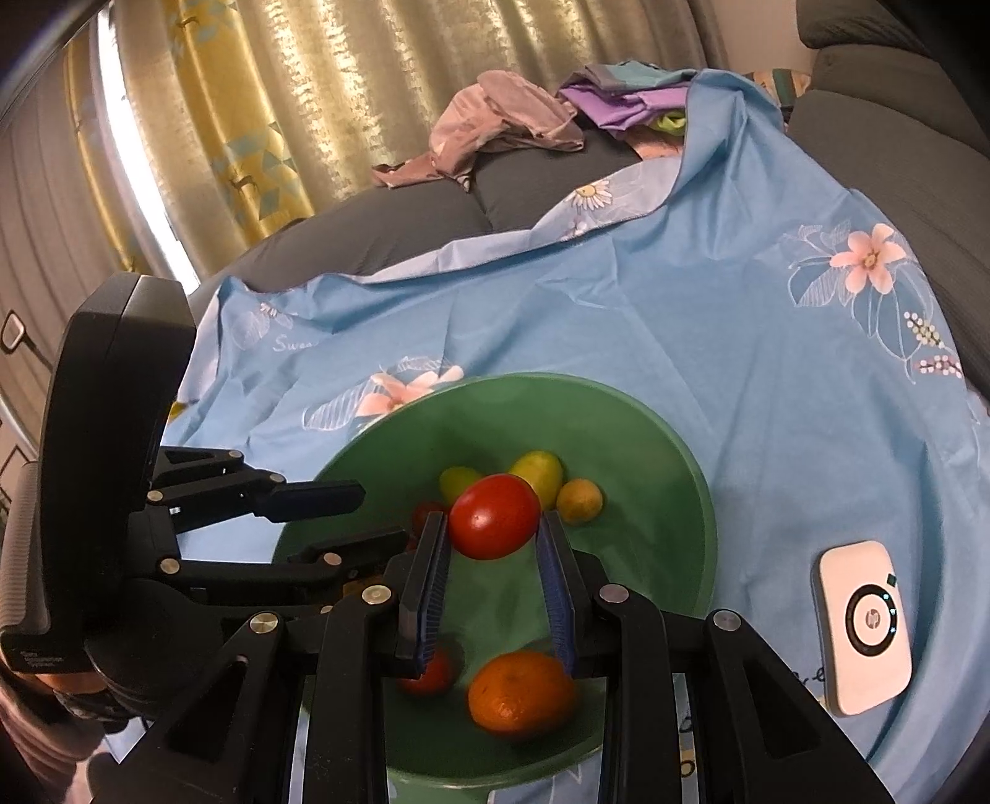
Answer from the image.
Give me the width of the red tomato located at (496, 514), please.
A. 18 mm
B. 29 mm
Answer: B. 29 mm
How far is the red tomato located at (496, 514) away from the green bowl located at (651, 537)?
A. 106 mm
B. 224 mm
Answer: A. 106 mm
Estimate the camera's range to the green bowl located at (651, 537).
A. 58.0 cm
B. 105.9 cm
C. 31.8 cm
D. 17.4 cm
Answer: D. 17.4 cm
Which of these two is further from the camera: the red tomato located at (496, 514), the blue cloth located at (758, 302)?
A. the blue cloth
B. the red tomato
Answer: A. the blue cloth
